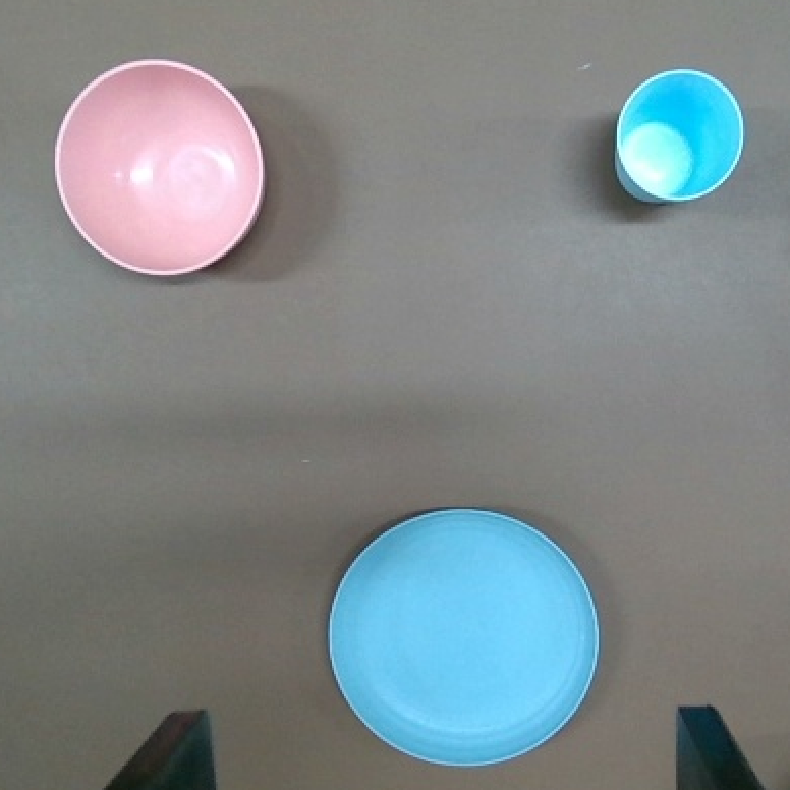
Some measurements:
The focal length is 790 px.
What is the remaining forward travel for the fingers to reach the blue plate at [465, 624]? 42.4 cm in the pointing direction.
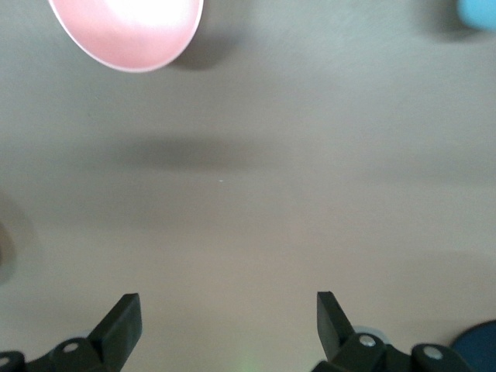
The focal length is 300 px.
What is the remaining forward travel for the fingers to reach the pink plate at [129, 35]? 16.8 cm in the pointing direction.
